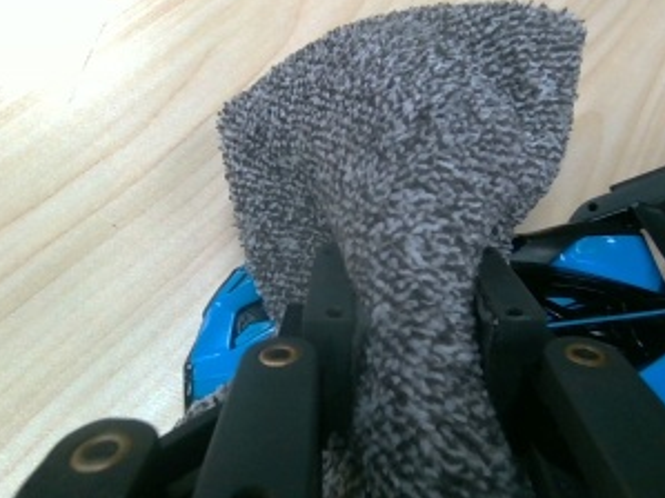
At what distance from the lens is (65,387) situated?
0.139 meters

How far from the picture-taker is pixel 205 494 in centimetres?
4.8

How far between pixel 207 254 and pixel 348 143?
0.254 ft

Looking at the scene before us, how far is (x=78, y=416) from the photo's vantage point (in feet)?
0.450

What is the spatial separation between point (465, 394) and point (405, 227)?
0.097 ft

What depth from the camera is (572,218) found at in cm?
15.0

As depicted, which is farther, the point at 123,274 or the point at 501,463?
the point at 123,274

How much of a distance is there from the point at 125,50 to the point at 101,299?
97mm

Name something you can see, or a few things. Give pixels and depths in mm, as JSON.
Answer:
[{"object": "grey cloth", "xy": [419, 150], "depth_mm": 92}]

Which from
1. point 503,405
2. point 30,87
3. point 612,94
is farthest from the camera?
point 612,94

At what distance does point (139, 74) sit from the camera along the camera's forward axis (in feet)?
0.597

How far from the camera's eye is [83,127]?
17.1 cm

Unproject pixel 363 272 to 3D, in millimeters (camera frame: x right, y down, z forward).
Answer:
(6, 4, 84)

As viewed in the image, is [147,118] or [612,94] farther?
[612,94]

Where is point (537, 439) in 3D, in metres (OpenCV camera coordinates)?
(0.029, 0.027, 0.067)

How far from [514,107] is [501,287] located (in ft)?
0.171

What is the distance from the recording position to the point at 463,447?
6.6cm

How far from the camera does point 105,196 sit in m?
0.163
